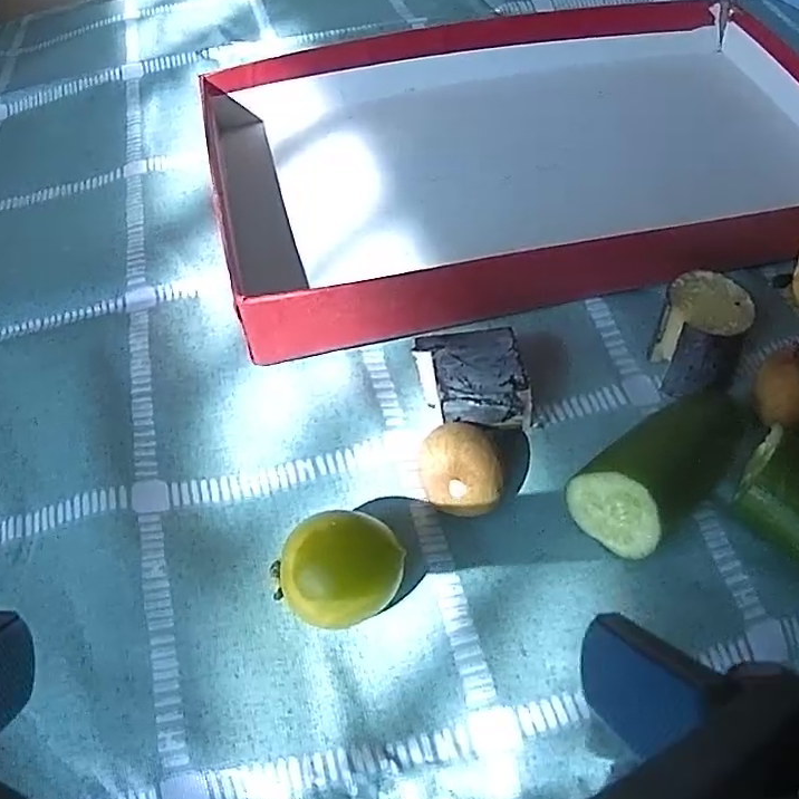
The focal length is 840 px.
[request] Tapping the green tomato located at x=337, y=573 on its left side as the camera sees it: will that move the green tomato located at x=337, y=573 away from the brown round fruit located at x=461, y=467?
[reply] no
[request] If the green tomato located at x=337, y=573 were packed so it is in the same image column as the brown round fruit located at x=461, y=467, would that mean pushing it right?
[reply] yes
